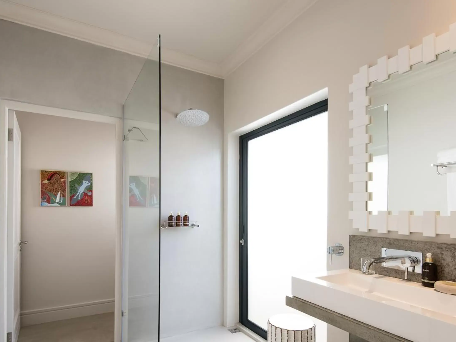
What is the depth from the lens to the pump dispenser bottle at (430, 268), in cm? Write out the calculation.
Edges: (429, 252), (429, 287)
Physical size across the line of sight ≈ 15.0 cm
Size in pixels = 287 - 252 = 35 px
Focal length ≈ 290 px
Depth = focal length × physical size / size in pixels = 290 × 15.0 / 35 = 124.3 cm
